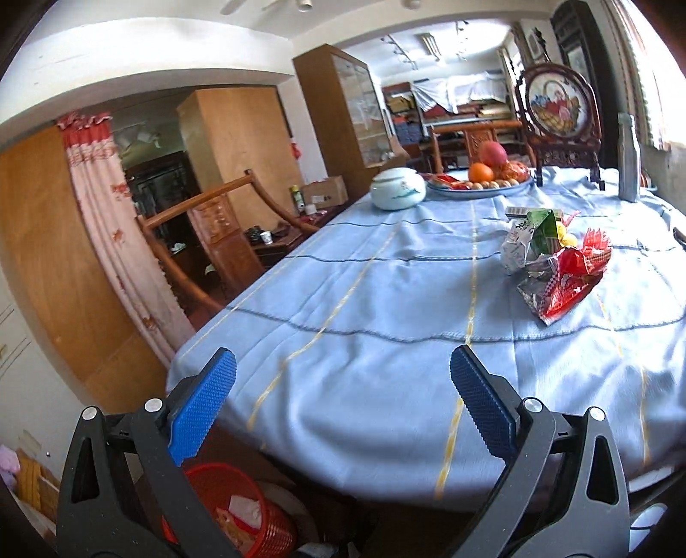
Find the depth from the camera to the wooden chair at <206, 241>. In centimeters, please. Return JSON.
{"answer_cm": 82}
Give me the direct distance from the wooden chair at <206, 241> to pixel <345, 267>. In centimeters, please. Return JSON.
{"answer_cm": 64}
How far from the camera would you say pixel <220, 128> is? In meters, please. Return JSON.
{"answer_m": 1.73}
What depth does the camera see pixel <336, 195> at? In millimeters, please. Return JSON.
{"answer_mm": 2402}
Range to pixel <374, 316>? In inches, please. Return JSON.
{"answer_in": 11}
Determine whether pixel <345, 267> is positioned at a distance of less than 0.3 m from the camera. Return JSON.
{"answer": false}
